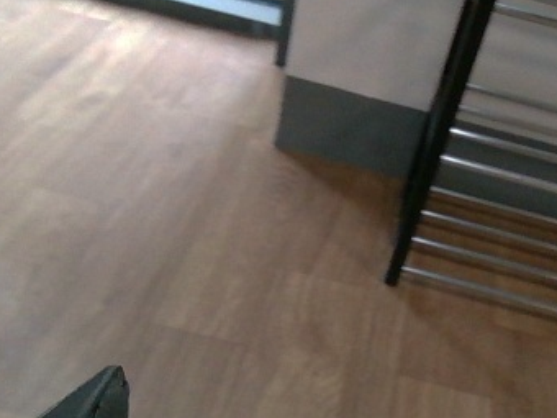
Estimate how far pixel (490, 363) lies from pixel (203, 156) in the physical scene. Report lengths in inches. A rough figure will do. Answer: roughly 20 inches
Give me the depth of pixel (115, 318). Report lengths in inches. A rough figure will do. Answer: Depth: 29 inches.
Need the closer of pixel (412, 330) and pixel (203, 156) to the camera. Answer: Pixel (412, 330) is closest.
Between pixel (51, 274) and pixel (171, 48), which is nearer the lens? Answer: Going with pixel (51, 274).
What's the camera's distance to pixel (86, 346) in inches? A rough figure will do. Answer: It's about 27 inches away.
Could you estimate how far pixel (490, 363) is from the camera in inches? A rough figure will do. Answer: It's roughly 28 inches from the lens.
Straight-line distance, pixel (171, 48) to pixel (412, 330) in inches? A rough figure will do. Answer: ~29 inches
